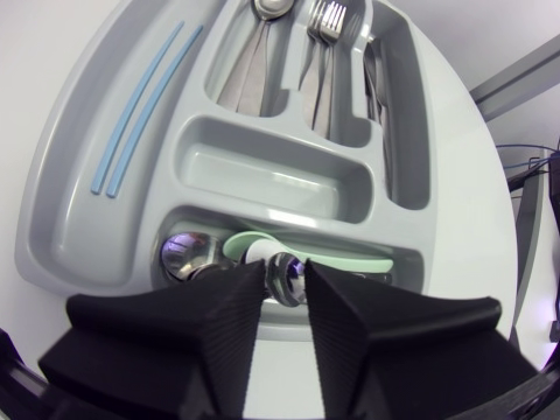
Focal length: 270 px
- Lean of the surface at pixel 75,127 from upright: 6°
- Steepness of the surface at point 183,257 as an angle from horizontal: 10°
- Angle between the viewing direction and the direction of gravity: 23°
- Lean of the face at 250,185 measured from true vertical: 87°
